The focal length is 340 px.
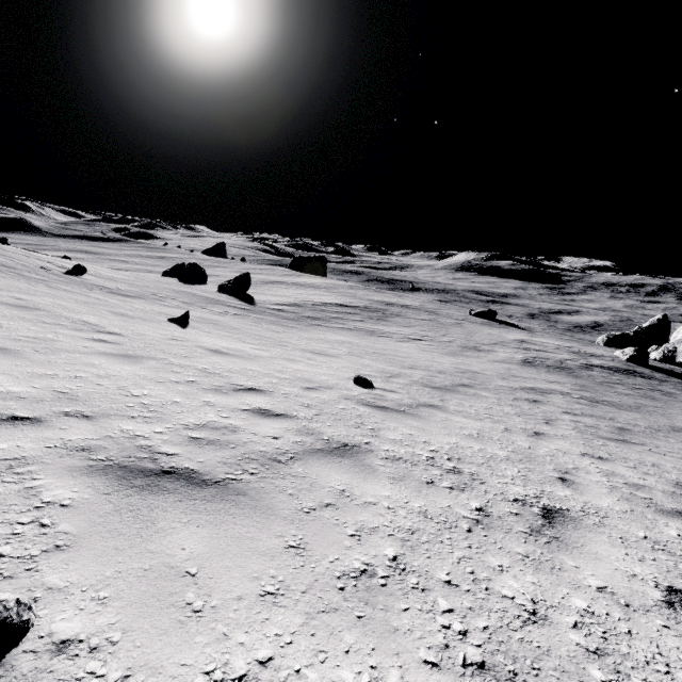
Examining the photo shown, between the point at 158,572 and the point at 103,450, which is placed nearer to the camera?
the point at 158,572

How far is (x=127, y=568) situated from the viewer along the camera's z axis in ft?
5.26

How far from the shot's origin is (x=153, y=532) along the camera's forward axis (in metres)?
1.88

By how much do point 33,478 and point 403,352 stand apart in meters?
14.9

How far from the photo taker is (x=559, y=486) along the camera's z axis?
4.21 m

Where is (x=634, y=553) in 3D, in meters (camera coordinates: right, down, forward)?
(2.56, 1.86, 2.98)

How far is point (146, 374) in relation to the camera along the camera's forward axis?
487 centimetres

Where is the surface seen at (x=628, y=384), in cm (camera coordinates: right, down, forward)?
(1475, 222, 1752)

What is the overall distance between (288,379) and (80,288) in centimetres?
1195

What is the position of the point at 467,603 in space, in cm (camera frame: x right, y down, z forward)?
(72, 149, 194)

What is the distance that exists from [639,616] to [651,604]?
0.25 meters

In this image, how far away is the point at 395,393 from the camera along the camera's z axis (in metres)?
7.95

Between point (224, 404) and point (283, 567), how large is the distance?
9.15 ft

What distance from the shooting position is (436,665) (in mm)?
1507

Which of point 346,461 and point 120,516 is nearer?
point 120,516

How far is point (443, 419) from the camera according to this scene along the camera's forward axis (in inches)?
251

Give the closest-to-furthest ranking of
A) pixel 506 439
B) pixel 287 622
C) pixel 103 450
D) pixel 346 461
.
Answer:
pixel 287 622, pixel 103 450, pixel 346 461, pixel 506 439

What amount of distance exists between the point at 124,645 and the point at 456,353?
18864 mm

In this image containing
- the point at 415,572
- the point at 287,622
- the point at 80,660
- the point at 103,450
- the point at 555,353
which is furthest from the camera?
the point at 555,353

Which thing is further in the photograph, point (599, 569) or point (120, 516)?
point (599, 569)

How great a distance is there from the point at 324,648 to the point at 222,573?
60 centimetres

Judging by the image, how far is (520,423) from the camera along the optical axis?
7707 millimetres

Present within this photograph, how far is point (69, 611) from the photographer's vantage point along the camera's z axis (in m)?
1.34
